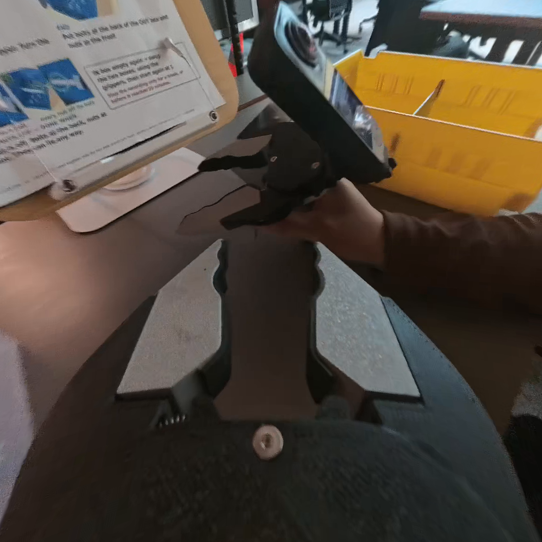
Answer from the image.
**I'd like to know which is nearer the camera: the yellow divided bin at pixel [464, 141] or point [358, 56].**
yellow divided bin at pixel [464, 141]

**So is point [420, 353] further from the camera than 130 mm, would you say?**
no

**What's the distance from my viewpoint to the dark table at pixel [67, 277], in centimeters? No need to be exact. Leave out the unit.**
30

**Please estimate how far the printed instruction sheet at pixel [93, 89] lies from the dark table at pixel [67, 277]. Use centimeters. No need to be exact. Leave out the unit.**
21

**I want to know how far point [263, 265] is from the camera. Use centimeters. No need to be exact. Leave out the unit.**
29

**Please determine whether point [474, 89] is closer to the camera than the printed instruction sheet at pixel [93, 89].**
no

